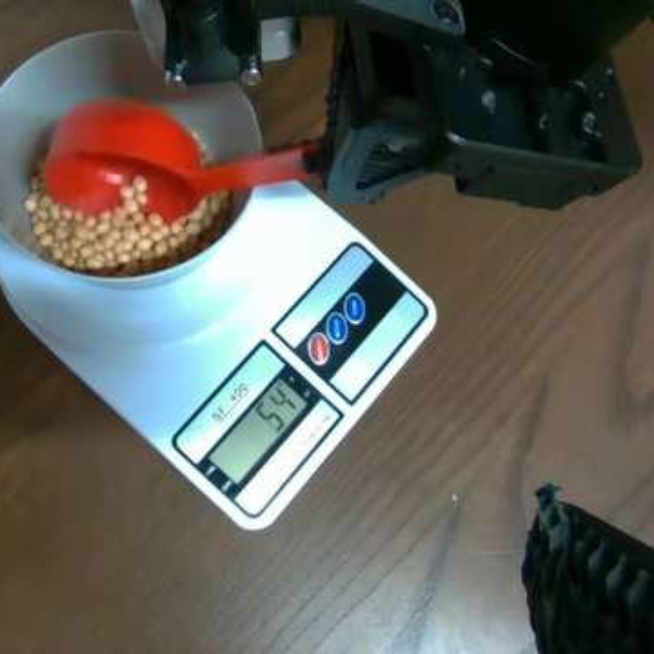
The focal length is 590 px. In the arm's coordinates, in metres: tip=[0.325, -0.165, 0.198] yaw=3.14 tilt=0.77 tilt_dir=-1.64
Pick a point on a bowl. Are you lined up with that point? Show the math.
Bowl: pixel (4, 135)
Where the gripper would land, going straight down: (222, 521)
Error right in the image ≈ -0.101 m
Error up in the image ≈ 0.161 m
Image right, in the arm's axes = (cos(yaw), sin(yaw)) = (cos(3.14), sin(3.14)) = (-1.000, 0.002)
Image up, in the arm's axes = (-sin(yaw), cos(yaw)) = (-0.002, -1.000)
Move = error right * image right + error up * image up = -0.101 * (-1.000, 0.002) + 0.161 * (-0.002, -1.000) = (0.101, -0.161) m
Target = tip + move = (0.325, -0.165) + (0.101, -0.161) = (0.426, -0.326) m
Distance to move = sqrt(0.101^2 + (-0.161)^2) = 0.190 m
Lined up (within 0.02 m)? 0.190 >= 0.02, so no
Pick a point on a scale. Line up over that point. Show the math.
Scale: pixel (211, 336)
Where the gripper would land, going straight down: (222, 521)
Error right in the image ≈ -0.008 m
Error up in the image ≈ 0.087 m
Image right, in the arm's axes = (cos(yaw), sin(yaw)) = (cos(3.14), sin(3.14)) = (-1.000, 0.002)
Image up, in the arm's axes = (-sin(yaw), cos(yaw)) = (-0.002, -1.000)
Move = error right * image right + error up * image up = -0.008 * (-1.000, 0.002) + 0.087 * (-0.002, -1.000) = (0.008, -0.087) m
Target = tip + move = (0.325, -0.165) + (0.008, -0.087) = (0.333, -0.252) m
Distance to move = sqrt(0.008^2 + (-0.087)^2) = 0.087 m
Already lined up (within 0.02 m)? 0.087 >= 0.02, so no
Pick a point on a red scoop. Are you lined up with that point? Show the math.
Red scoop: pixel (118, 155)
Where the gripper would land, going straight down: (222, 521)
Error right in the image ≈ -0.047 m
Error up in the image ≈ 0.140 m
Image right, in the arm's axes = (cos(yaw), sin(yaw)) = (cos(3.14), sin(3.14)) = (-1.000, 0.002)
Image up, in the arm's axes = (-sin(yaw), cos(yaw)) = (-0.002, -1.000)
Move = error right * image right + error up * image up = -0.047 * (-1.000, 0.002) + 0.140 * (-0.002, -1.000) = (0.047, -0.140) m
Target = tip + move = (0.325, -0.165) + (0.047, -0.140) = (0.372, -0.305) m
Distance to move = sqrt(0.047^2 + (-0.140)^2) = 0.148 m
Lined up (within 0.02 m)? 0.148 >= 0.02, so no
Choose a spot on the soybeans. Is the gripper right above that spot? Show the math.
Soybeans: pixel (113, 231)
Where the gripper would land, going straight down: (222, 521)
Error right in the image ≈ -0.054 m
Error up in the image ≈ 0.127 m
Image right, in the arm's axes = (cos(yaw), sin(yaw)) = (cos(3.14), sin(3.14)) = (-1.000, 0.002)
Image up, in the arm's axes = (-sin(yaw), cos(yaw)) = (-0.002, -1.000)
Move = error right * image right + error up * image up = -0.054 * (-1.000, 0.002) + 0.127 * (-0.002, -1.000) = (0.054, -0.127) m
Target = tip + move = (0.325, -0.165) + (0.054, -0.127) = (0.379, -0.292) m
Distance to move = sqrt(0.054^2 + (-0.127)^2) = 0.138 m
Lined up (within 0.02 m)? 0.138 >= 0.02, so no
